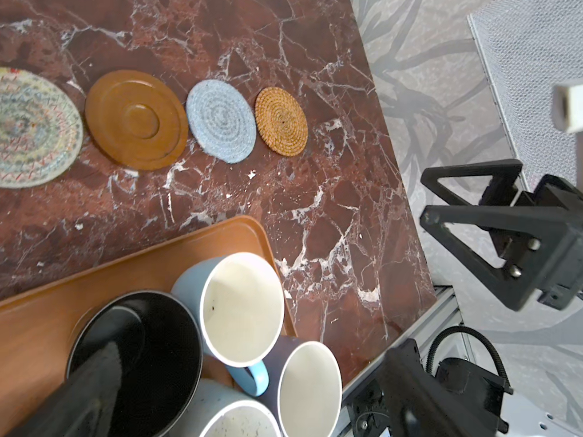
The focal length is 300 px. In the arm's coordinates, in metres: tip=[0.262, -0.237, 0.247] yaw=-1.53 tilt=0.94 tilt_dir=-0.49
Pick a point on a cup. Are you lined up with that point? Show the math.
Cup: pixel (228, 289)
Where the gripper would land if lowered vertically: (101, 323)
Error right in the image ≈ 0.112 m
Error up in the image ≈ 0.027 m
Image right, in the arm's axes = (cos(yaw), sin(yaw)) = (cos(-1.53), sin(-1.53)) = (0.041, -0.999)
Image up, in the arm's axes = (-sin(yaw), cos(yaw)) = (0.999, 0.041)
Move = error right × image right + error up × image up = 0.112 × (0.041, -0.999) + 0.027 × (0.999, 0.041) = (0.032, -0.111) m
New position = tip + move = (0.262, -0.237) + (0.032, -0.111) = (0.294, -0.348) m
Distance to move = √(0.032² + (-0.111)²) = 0.116 m
Lined up (within 0.02 m)? 0.116 ≥ 0.02, so no
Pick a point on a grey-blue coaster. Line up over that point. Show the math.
Grey-blue coaster: pixel (222, 123)
Where the gripper would land if lowered vertically: (101, 323)
Error right in the image ≈ 0.116 m
Error up in the image ≈ 0.225 m
Image right, in the arm's axes = (cos(yaw), sin(yaw)) = (cos(-1.53), sin(-1.53)) = (0.041, -0.999)
Image up, in the arm's axes = (-sin(yaw), cos(yaw)) = (0.999, 0.041)
Move = error right × image right + error up × image up = 0.116 × (0.041, -0.999) + 0.225 × (0.999, 0.041) = (0.230, -0.107) m
New position = tip + move = (0.262, -0.237) + (0.230, -0.107) = (0.492, -0.344) m
Distance to move = √(0.230² + (-0.107)²) = 0.254 m
Lined up already (within 0.02 m)? 0.254 ≥ 0.02, so no
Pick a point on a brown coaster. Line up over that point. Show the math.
Brown coaster: pixel (136, 120)
Where the gripper would land if lowered vertically: (101, 323)
Error right in the image ≈ 0.009 m
Error up in the image ≈ 0.196 m
Image right, in the arm's axes = (cos(yaw), sin(yaw)) = (cos(-1.53), sin(-1.53)) = (0.041, -0.999)
Image up, in the arm's axes = (-sin(yaw), cos(yaw)) = (0.999, 0.041)
Move = error right × image right + error up × image up = 0.009 × (0.041, -0.999) + 0.196 × (0.999, 0.041) = (0.196, -0.001) m
New position = tip + move = (0.262, -0.237) + (0.196, -0.001) = (0.458, -0.238) m
Distance to move = √(0.196² + (-0.001)²) = 0.196 m
Lined up already (within 0.02 m)? 0.196 ≥ 0.02, so no
